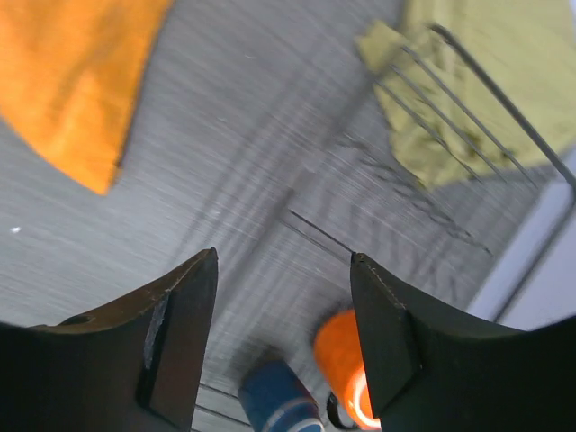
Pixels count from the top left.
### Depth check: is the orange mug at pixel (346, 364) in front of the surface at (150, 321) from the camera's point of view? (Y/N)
N

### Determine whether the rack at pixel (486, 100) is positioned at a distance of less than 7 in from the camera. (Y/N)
N

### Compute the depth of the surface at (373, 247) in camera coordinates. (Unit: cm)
I'd estimate 41.7 cm.

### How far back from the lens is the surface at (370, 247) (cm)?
Estimated at 41.7 cm.

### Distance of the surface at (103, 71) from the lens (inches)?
I'd say 10.2 in.

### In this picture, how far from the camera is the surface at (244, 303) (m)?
0.385 m or so.

